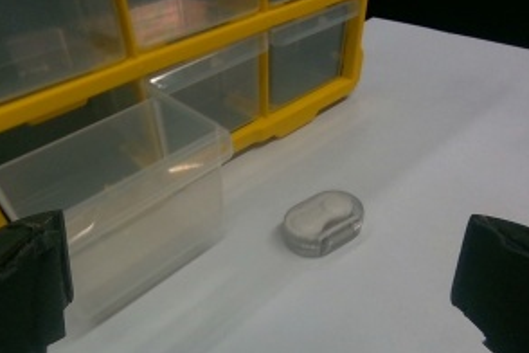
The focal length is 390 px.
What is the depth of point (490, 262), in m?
0.076
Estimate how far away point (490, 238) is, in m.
0.076
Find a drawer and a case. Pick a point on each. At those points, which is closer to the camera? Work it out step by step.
Drawer: at (114, 190), depth ≈ 18.8 cm
Case: at (324, 222), depth ≈ 28.0 cm
Comparison: 18.8 < 28.0
Answer: drawer
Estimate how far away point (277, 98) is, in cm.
37.9
